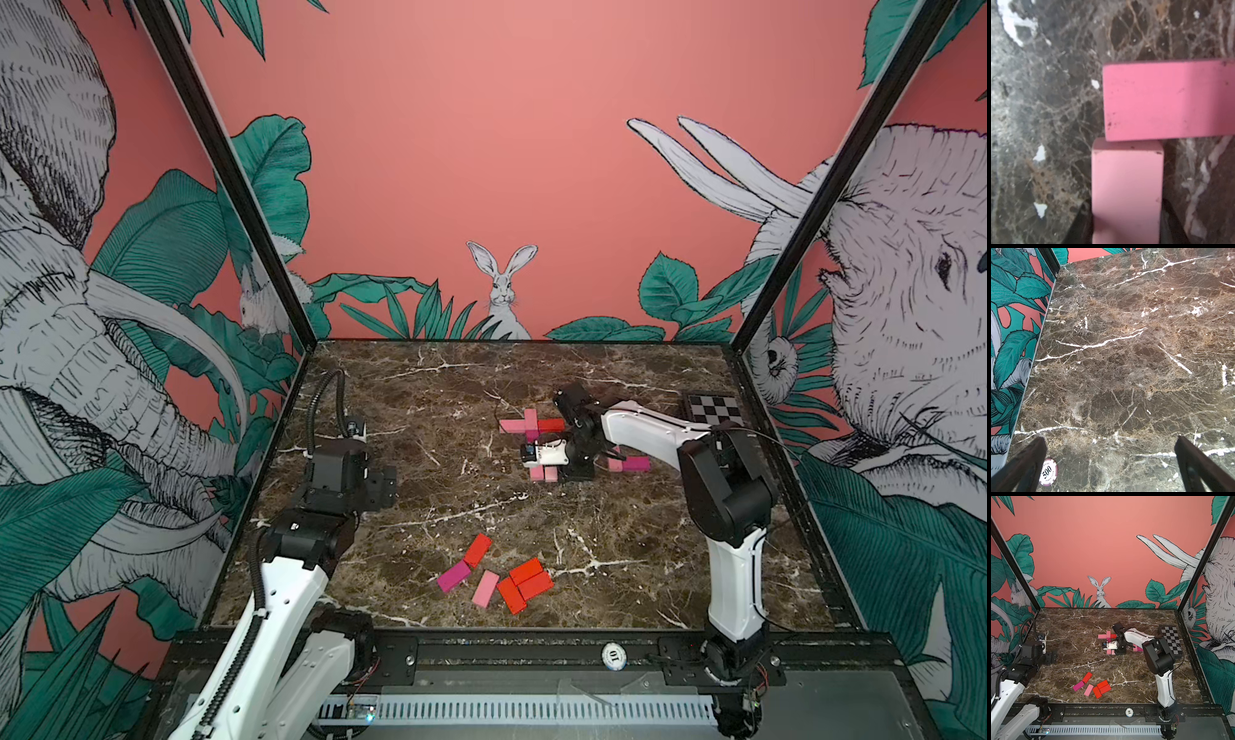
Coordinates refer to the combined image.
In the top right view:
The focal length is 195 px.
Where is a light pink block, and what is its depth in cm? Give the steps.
Location: (1128, 180)
Edges: (1091, 201), (1161, 204)
Apparent span = √((1161 − 1091)² + (204 − 201)²) = 70 px
Real span ≈ 3.0 cm
Distance = focal length × real span ÷ apparent span = 195 × 3.0 ÷ 70 = 8.4 cm
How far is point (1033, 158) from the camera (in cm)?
9.3
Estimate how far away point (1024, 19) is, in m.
0.081
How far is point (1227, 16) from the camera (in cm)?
8.4
